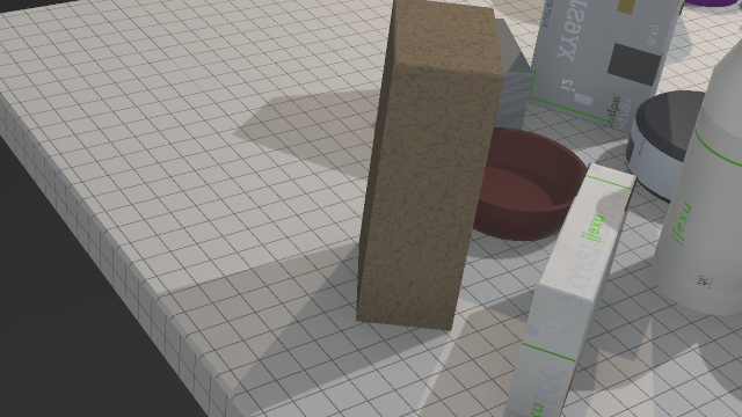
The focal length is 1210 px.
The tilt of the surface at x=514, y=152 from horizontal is 74°.
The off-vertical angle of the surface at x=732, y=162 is 0°.
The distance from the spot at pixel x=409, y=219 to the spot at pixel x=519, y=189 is 14.9 cm.
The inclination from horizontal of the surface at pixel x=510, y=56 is 0°.
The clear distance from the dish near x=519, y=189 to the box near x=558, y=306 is 2.5 cm.
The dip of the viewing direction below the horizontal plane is 35°.
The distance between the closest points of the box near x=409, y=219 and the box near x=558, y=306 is 3.6 cm.
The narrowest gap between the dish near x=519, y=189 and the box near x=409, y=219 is 1.9 cm.
